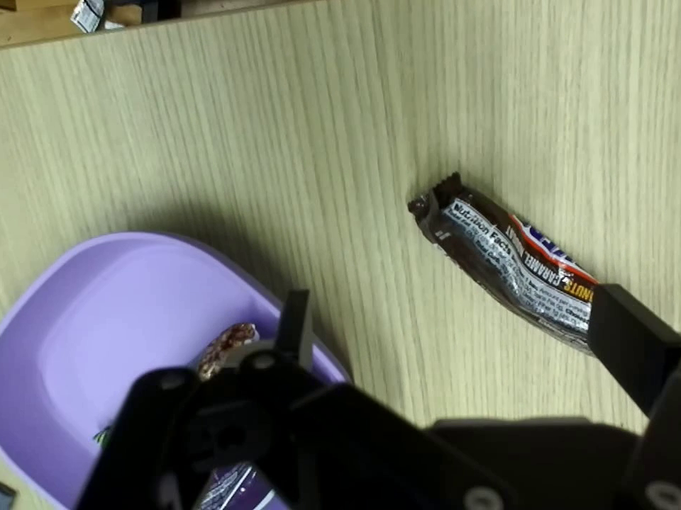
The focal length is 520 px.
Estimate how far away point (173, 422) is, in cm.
9.3
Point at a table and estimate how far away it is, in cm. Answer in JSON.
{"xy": [357, 142], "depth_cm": 23.9}
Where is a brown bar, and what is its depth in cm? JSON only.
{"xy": [498, 261], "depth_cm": 22.4}
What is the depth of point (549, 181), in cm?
23.6
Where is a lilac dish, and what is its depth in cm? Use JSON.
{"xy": [136, 311], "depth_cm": 28.0}
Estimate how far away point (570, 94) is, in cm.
22.3
